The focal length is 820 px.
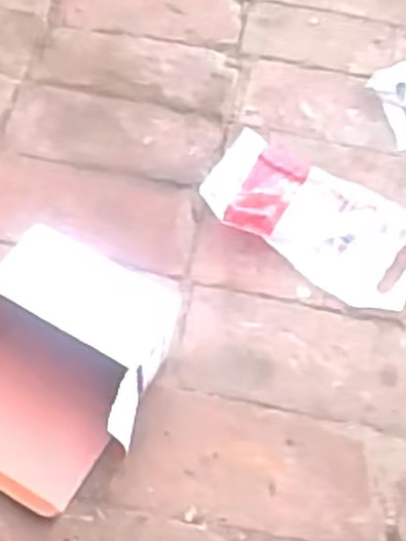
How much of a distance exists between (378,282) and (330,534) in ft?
0.826

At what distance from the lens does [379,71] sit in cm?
97.1

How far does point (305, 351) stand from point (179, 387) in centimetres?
12.2

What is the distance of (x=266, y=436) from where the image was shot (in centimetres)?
70.9

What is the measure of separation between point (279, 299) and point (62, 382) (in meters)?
0.221

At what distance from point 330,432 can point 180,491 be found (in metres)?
0.142

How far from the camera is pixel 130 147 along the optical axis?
2.910 feet

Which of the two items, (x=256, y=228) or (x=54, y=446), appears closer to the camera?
(x=54, y=446)

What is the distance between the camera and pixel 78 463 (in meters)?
0.672

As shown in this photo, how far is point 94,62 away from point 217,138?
0.184 meters

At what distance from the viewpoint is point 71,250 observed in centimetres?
68.2

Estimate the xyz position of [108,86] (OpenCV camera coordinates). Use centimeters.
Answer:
(-10.9, -21.0, 94.1)

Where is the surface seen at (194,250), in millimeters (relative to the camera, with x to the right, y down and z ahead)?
(-9, -19, 810)

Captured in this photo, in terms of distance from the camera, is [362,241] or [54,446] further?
[362,241]

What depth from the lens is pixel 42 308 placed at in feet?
2.108

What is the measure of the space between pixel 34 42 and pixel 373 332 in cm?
53.0

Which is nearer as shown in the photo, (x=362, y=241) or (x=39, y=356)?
(x=39, y=356)

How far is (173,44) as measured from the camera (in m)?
0.992

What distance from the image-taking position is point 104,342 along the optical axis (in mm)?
635

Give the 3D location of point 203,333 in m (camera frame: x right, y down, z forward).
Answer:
(-0.001, 0.058, 0.762)

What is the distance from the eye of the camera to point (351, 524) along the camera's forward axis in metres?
0.671
